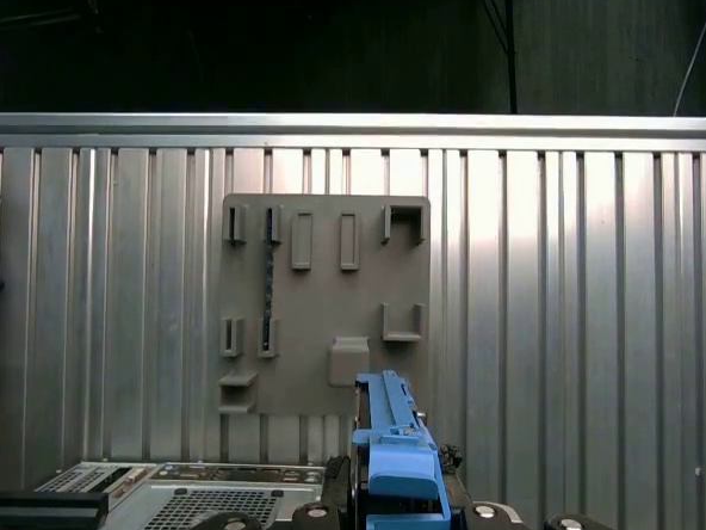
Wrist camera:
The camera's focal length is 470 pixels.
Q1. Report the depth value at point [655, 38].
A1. About 126.0 cm from the camera.

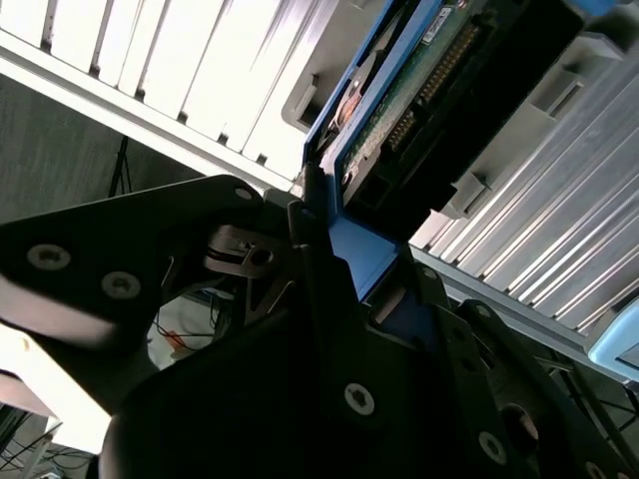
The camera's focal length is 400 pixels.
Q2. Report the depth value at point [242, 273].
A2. About 10.8 cm from the camera.

